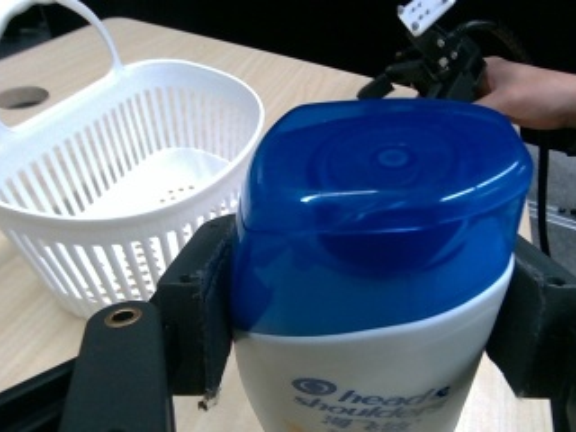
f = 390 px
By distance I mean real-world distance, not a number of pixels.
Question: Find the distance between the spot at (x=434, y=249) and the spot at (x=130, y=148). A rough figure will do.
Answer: Roughly 28 centimetres.

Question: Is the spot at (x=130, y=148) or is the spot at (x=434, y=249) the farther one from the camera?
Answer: That's the spot at (x=130, y=148).

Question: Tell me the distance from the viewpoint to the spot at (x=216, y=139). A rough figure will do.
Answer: Roughly 30 centimetres from the viewpoint.

